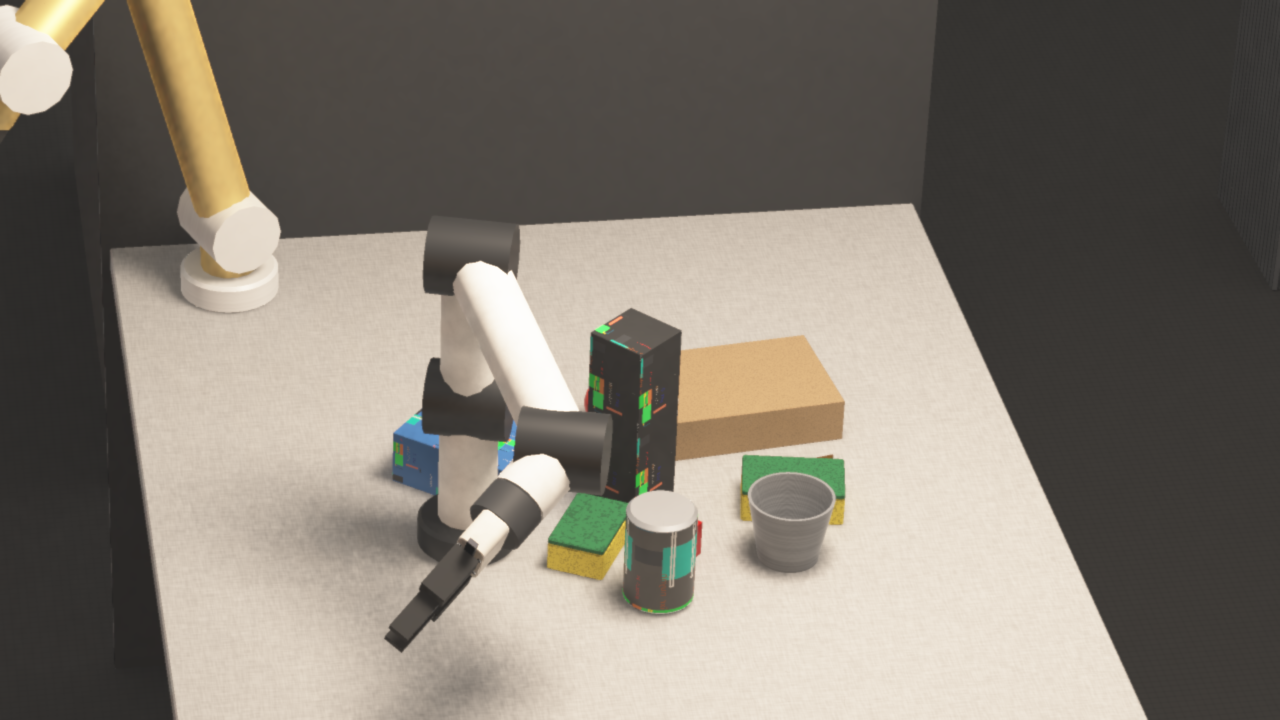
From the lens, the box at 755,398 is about 471 centimeters away.
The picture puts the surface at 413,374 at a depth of 482 centimeters.
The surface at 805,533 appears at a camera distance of 448 centimeters.
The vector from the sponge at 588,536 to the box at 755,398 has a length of 32 centimeters.
